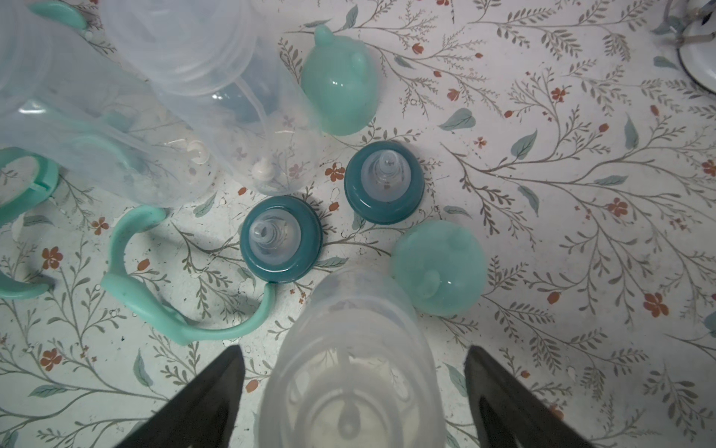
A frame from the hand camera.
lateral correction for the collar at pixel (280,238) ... Left.
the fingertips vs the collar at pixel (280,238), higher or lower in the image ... Lower.
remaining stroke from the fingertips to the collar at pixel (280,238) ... 0.101 m.
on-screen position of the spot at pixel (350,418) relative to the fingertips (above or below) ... Below.
